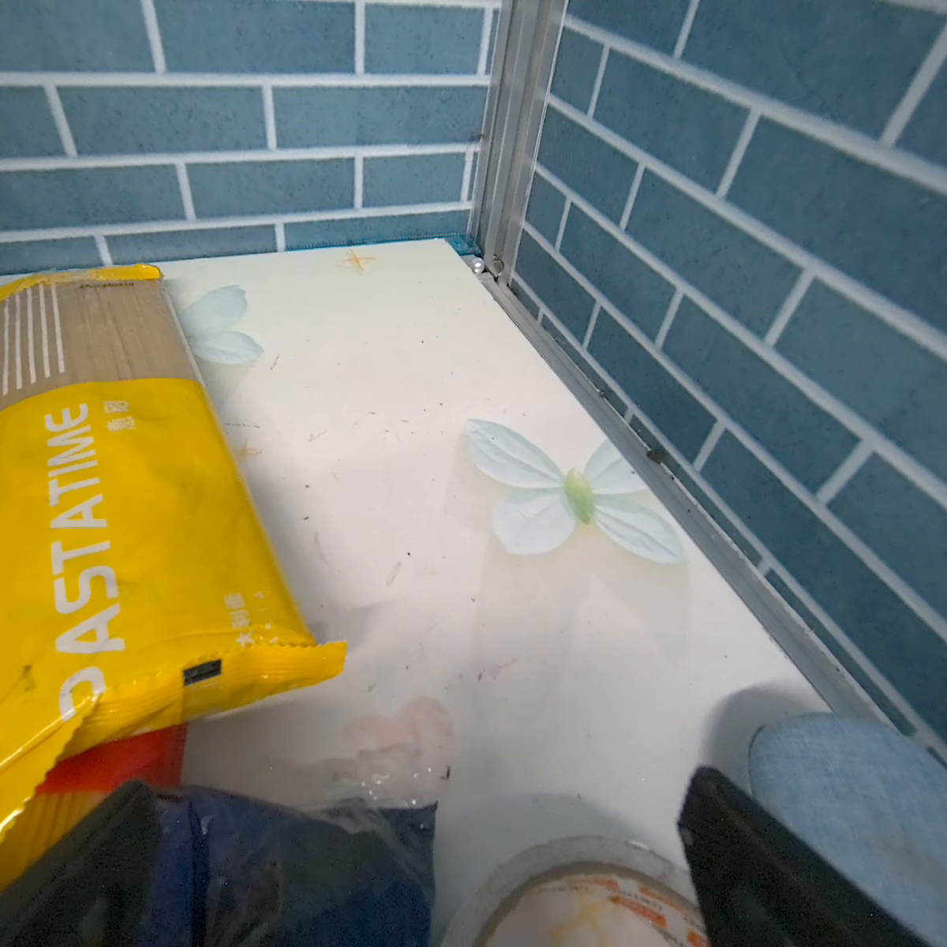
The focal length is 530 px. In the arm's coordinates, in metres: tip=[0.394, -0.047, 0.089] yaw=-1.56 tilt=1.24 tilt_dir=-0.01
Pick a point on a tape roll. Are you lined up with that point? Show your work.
Tape roll: at (584, 902)
Going straight down, the gripper lands at: (391, 858)
Gap right in the picture ≈ 0.054 m
Gap up in the picture ≈ -0.005 m
Picture right, in the arm's axes = (cos(yaw), sin(yaw)) = (cos(-1.56), sin(-1.56)) = (0.011, -1.000)
Picture up, in the arm's axes = (-sin(yaw), cos(yaw)) = (1.000, 0.011)
Move = gap right × picture right + gap up × picture up = 0.054 × (0.011, -1.000) + (-0.005) × (1.000, 0.011) = (-0.004, -0.054) m
Target = tip + move = (0.394, -0.047) + (-0.004, -0.054) = (0.390, -0.101) m
Length of the move = √((-0.004)² + (-0.054)²) = 0.054 m
Lined up (within 0.02 m)? 0.054 ≥ 0.02, so no
